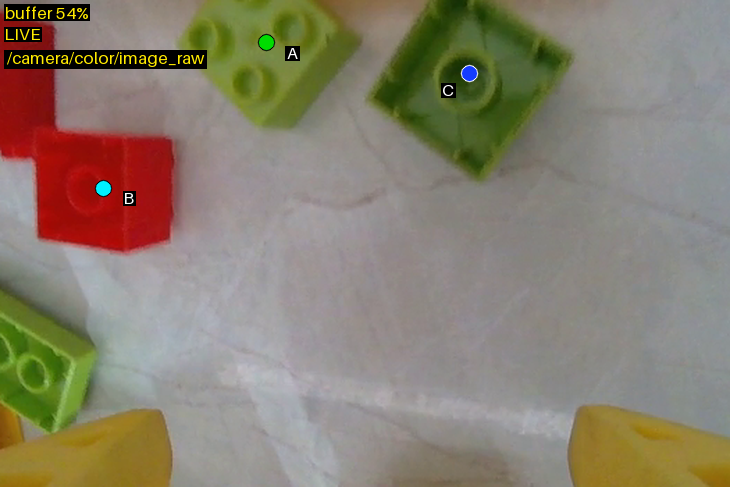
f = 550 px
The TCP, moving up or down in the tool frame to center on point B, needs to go 18 millimeters up.
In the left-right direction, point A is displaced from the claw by 24 millimeters left.
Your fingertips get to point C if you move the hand 23 millimeters right, 50 millimeters up and 57 millimeters forward.
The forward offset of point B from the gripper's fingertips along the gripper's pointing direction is 68 millimeters.
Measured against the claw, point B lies left.
